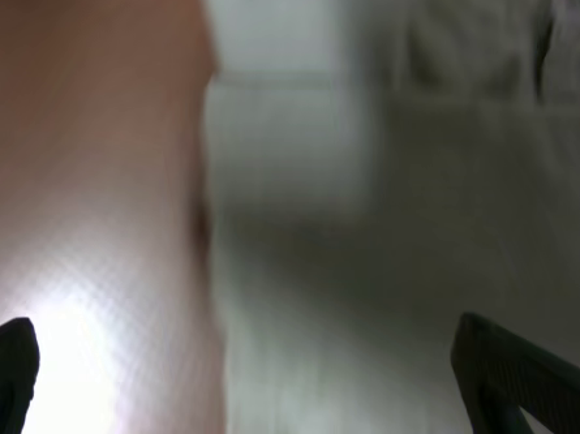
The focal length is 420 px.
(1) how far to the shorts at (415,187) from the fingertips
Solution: About 11.8 cm from the shorts at (415,187).
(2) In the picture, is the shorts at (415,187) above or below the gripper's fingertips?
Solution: In the picture, the shorts at (415,187) is above the gripper's fingertips.
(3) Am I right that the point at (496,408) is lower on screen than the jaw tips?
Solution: Yes.
